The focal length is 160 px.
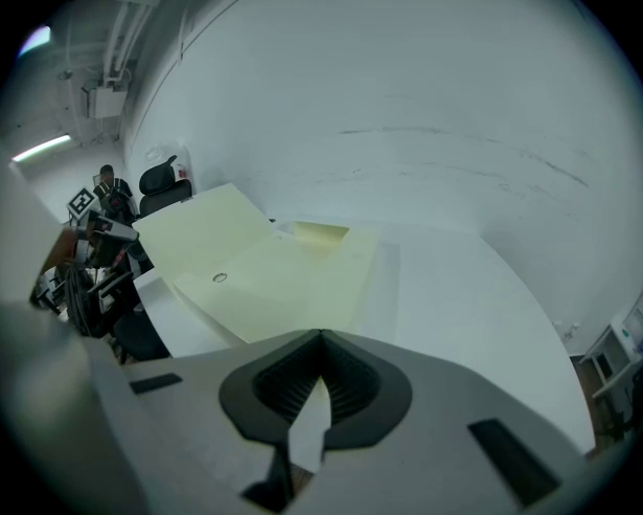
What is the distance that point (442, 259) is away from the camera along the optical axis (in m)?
0.302

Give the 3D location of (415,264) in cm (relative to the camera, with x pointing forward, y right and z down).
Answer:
(29.9, 19.6, 1.5)

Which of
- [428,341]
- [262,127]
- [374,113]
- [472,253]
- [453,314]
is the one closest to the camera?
[428,341]

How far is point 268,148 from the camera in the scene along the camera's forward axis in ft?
1.923

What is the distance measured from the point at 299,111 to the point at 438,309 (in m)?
0.725

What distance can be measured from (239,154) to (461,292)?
973 mm

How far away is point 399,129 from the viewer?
37.5 centimetres

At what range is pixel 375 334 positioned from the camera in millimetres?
183

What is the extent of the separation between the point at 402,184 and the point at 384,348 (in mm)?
528

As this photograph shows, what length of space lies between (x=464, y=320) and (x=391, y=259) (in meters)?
0.188

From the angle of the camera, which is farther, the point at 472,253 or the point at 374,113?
the point at 374,113

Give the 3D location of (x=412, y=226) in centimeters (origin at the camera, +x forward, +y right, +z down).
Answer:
(47.5, 30.2, -10.3)

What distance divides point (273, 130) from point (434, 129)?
0.595 meters

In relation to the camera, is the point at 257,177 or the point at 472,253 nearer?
the point at 472,253

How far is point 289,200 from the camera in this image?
668mm

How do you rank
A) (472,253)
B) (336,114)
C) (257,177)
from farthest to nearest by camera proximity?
(257,177), (336,114), (472,253)

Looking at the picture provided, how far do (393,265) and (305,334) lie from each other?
263 millimetres

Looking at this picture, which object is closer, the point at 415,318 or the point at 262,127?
the point at 415,318

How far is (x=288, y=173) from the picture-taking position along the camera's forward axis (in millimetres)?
608

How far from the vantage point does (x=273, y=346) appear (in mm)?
81

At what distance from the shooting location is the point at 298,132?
50.7 cm

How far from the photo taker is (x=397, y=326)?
0.188 meters

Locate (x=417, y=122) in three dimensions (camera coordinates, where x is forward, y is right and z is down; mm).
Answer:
(342, 287, -407)
